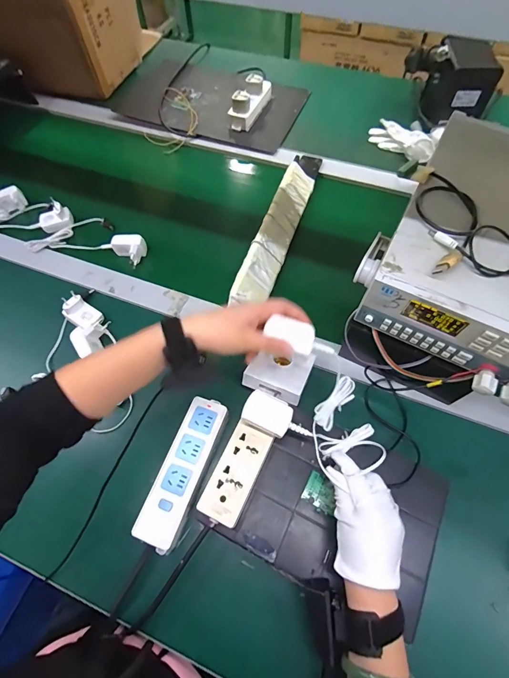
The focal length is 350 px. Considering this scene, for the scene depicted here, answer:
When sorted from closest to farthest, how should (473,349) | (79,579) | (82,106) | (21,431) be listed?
(21,431) → (473,349) → (79,579) → (82,106)

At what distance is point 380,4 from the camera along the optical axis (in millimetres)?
1554

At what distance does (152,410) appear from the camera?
43.3 centimetres

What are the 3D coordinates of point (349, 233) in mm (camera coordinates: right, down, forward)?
(196, -219, 714)

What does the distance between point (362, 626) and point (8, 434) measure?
1.271ft

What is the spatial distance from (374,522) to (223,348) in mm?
251

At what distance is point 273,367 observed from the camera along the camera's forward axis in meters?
0.507

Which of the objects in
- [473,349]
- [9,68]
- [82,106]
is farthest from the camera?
[82,106]

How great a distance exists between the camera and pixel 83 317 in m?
0.579

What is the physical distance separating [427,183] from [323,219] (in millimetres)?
295

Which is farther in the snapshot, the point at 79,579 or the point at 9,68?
the point at 9,68

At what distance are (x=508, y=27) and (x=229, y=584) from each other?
2462mm

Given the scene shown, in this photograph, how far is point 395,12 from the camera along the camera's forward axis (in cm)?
168.3

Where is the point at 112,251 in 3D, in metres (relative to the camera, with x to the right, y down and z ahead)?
(-0.280, -0.173, 0.681)

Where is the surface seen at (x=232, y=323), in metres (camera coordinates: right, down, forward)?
(-0.025, -0.018, 0.383)

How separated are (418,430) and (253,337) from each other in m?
0.325

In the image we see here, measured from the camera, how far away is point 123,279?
638mm

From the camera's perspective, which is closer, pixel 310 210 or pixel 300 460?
pixel 300 460

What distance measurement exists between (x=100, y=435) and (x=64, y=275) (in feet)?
1.070

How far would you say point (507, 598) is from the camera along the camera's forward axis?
0.427m

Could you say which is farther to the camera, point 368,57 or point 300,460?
point 368,57

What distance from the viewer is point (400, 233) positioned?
40.6 cm

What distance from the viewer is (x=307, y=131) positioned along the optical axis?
4.100 feet
